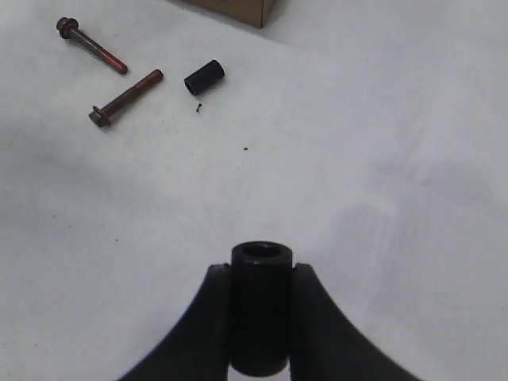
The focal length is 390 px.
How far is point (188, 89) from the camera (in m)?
0.340
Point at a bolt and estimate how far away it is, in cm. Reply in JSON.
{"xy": [101, 115], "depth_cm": 32.3}
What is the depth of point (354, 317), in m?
0.305
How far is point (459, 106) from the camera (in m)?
0.356
